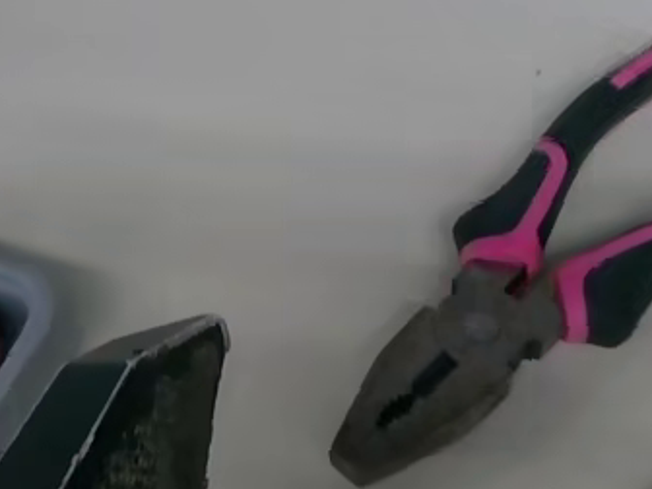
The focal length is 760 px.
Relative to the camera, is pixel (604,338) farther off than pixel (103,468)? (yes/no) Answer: Yes
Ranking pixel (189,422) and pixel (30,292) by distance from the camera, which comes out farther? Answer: pixel (30,292)
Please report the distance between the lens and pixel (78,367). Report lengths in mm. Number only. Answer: 74
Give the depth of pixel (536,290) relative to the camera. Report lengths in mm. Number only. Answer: 176
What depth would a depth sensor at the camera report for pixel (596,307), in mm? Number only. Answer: 171
